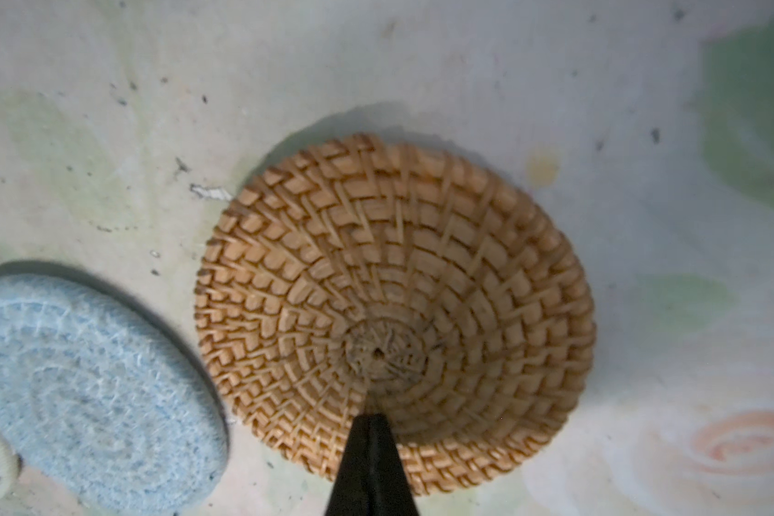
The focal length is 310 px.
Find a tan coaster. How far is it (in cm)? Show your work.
Position in the image: (394, 289)
Endpoints: (199, 271), (591, 364)
Apparent span = sqrt((591 - 199)^2 + (364 - 271)^2) = 403 px
Real span ≈ 10.2 cm
Depth = focal length * real span / apparent span = 310 * 10.2 / 403 = 7.8 cm
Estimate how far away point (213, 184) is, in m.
0.082
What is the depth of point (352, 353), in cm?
8.6
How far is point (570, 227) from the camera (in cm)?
7.1
